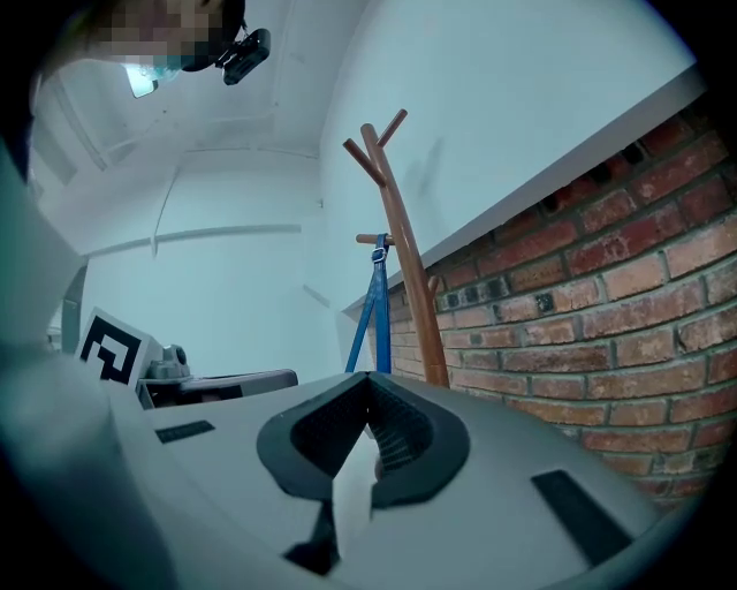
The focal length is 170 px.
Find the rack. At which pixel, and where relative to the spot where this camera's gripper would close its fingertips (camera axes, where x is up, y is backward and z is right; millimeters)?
(405,249), offset (118, -142, 58)

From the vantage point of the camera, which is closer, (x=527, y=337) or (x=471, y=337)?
(x=527, y=337)

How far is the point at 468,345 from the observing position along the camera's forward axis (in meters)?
0.44

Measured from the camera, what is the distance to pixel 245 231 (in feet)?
3.55

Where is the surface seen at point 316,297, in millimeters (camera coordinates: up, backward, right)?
(-28, -1156, -376)

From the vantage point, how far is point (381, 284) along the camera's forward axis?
22.6 cm

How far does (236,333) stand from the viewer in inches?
36.06

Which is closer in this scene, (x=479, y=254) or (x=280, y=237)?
(x=479, y=254)

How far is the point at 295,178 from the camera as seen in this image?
1.32 m

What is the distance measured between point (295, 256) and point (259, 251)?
0.850ft

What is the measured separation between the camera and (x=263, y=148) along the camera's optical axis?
1263 mm

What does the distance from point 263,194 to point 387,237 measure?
147.8 centimetres

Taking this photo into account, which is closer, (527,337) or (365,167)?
(365,167)

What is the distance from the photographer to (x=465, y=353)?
1.462ft

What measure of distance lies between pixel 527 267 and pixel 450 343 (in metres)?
0.31

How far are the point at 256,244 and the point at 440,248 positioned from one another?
1241mm

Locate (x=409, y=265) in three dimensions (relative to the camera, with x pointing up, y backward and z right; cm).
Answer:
(4.1, -24.5, 5.5)

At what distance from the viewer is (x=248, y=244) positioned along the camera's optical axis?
3.499 feet
